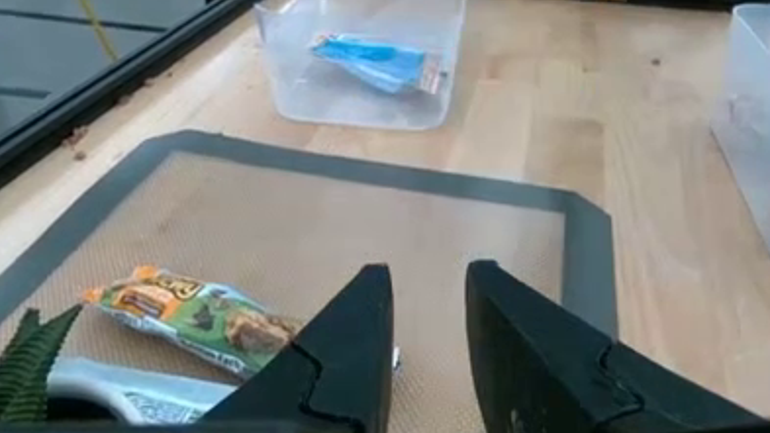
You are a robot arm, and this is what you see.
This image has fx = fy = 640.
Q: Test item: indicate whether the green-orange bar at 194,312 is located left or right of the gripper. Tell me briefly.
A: Measured against the claw, the green-orange bar at 194,312 lies left.
